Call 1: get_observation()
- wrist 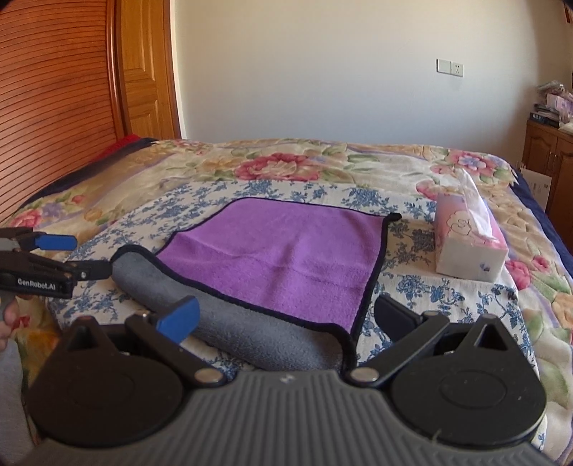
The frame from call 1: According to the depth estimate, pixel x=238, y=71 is 157 centimeters from the camera.
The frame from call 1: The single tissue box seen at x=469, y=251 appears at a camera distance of 26 centimeters.
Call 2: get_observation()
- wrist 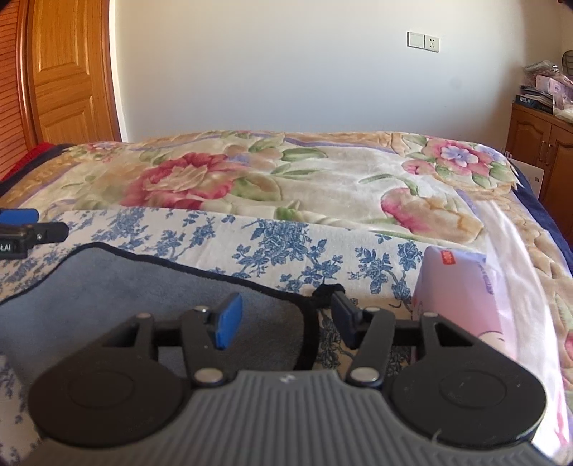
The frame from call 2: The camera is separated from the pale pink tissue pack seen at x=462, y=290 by 13 centimeters.
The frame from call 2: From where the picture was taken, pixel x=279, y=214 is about 34 centimeters away.
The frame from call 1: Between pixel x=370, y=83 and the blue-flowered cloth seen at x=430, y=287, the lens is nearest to the blue-flowered cloth seen at x=430, y=287.
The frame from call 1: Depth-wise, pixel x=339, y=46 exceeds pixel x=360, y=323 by 106 centimeters.
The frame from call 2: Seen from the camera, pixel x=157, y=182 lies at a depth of 50 centimeters.
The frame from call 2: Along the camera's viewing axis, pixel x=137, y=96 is 142 centimeters out.
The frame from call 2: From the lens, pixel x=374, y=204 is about 38 centimeters away.
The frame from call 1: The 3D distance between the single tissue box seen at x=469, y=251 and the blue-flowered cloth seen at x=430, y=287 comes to 7 centimeters.
